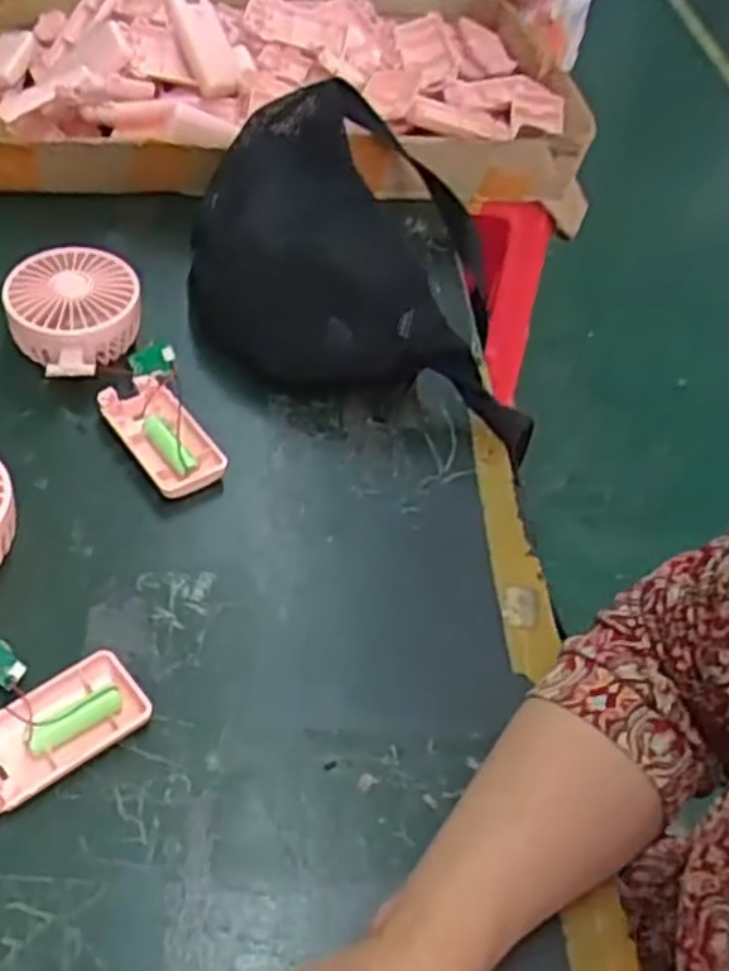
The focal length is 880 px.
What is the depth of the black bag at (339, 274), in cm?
61.6
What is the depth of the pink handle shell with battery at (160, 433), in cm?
54.7
